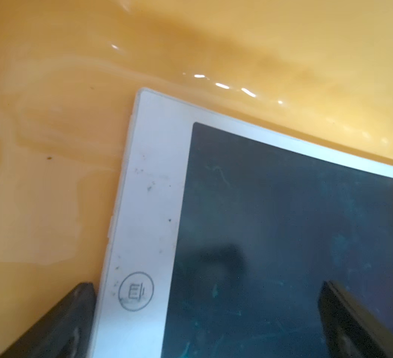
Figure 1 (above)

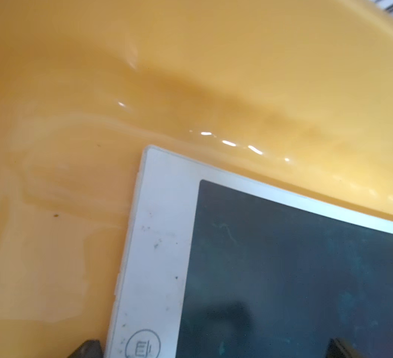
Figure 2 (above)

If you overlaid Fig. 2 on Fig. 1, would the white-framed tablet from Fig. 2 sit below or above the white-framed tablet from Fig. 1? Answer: below
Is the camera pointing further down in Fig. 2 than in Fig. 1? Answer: no
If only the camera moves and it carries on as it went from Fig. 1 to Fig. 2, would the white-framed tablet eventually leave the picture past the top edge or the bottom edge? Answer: the bottom edge
